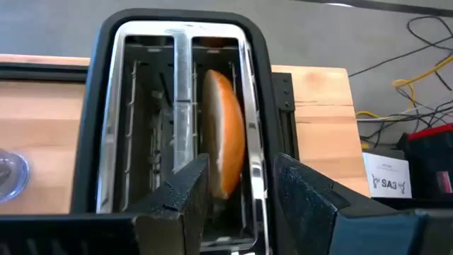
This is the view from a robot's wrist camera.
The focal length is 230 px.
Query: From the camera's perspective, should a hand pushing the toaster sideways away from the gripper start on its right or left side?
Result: right
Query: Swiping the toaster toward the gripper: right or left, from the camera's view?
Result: right
